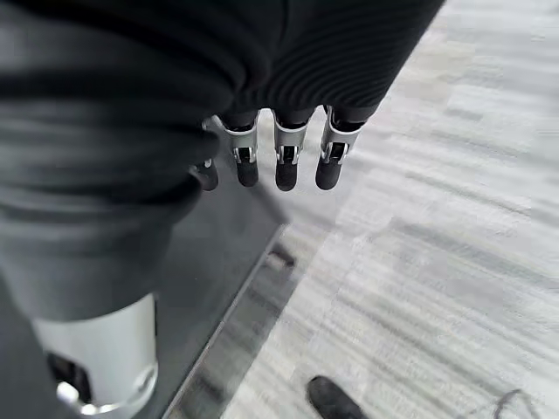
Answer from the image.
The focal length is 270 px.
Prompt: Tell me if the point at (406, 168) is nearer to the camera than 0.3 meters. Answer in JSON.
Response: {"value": false}

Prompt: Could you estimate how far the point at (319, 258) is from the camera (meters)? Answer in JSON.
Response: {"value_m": 0.656}

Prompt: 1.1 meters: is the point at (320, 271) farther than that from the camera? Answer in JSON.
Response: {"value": false}

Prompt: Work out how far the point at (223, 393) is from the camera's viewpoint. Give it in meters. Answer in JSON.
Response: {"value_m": 0.612}

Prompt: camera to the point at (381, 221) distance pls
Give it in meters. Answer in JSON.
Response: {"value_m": 0.640}

